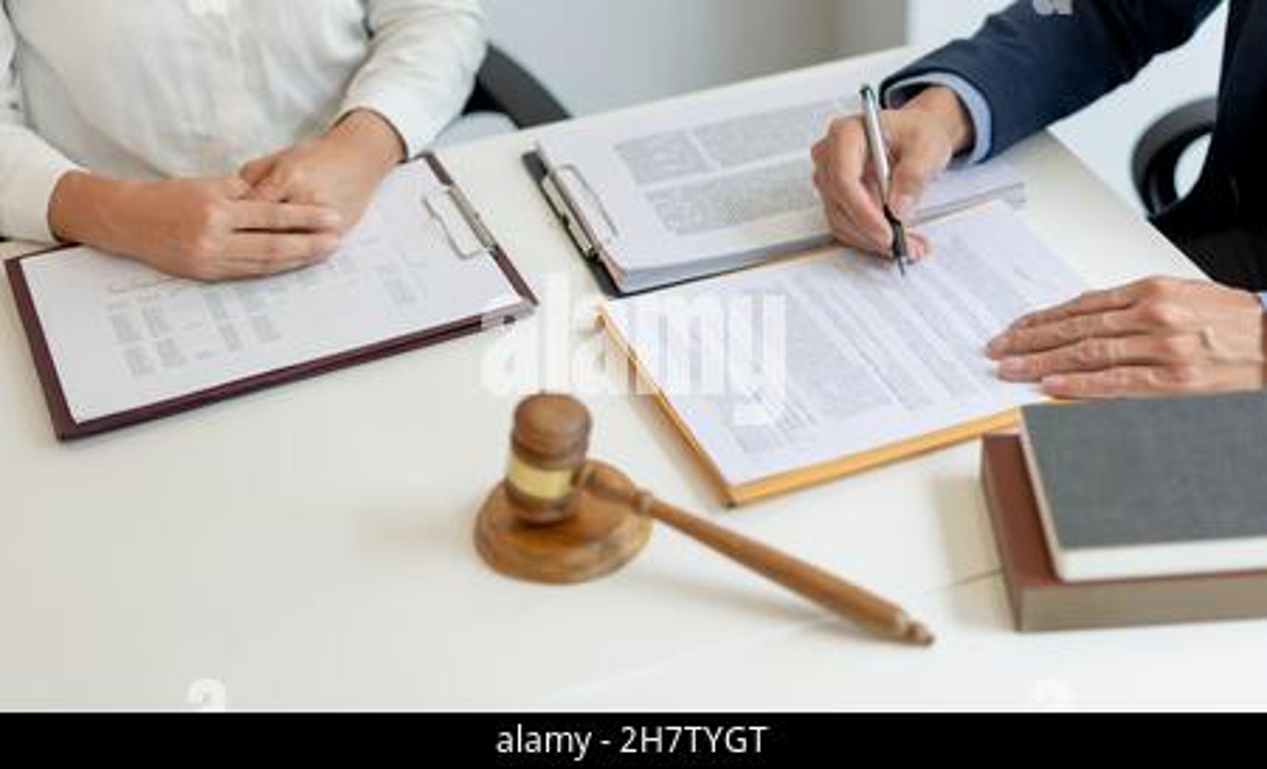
[request] How much distance separates the camera from the black clipboard at (266,378)?
(A) 8.02 m
(B) 2.43 m
(C) 1.34 m
(D) 4.41 m
[reply] C
[request] How far off is the white document at (263,316) from whoever took this picture?
(A) 1.38 m
(B) 2.79 m
[reply] A
[request] Can you measure the pen at (882,173) to the black clipboard at (266,378)?
(A) 0.89 m
(B) 0.09 m
(C) 0.41 m
(D) 0.19 m
[reply] C
[request] I need to know: is the spot at (1186,646) nearer the camera than the pen at (882,173) is?
(A) No
(B) Yes
[reply] B
[request] If I'm looking through this camera, how far away is the spot at (358,246)?
(A) 2.21 m
(B) 1.44 m
(C) 0.93 m
(D) 0.61 m
[reply] B
[request] Work out how far the spot at (108,35) is from the camera's viewpoint.
(A) 1.59 m
(B) 2.79 m
(C) 4.88 m
[reply] A
[request] From where this photo was taken, how far away is the spot at (432,88)?
(A) 6.79 m
(B) 0.79 m
(C) 1.61 m
(D) 3.31 m
[reply] C
[request] how far the spot at (358,246) from the white document at (263,316)
(A) 0.09 m
(B) 0.19 m
(C) 0.13 m
(D) 0.06 m
[reply] A
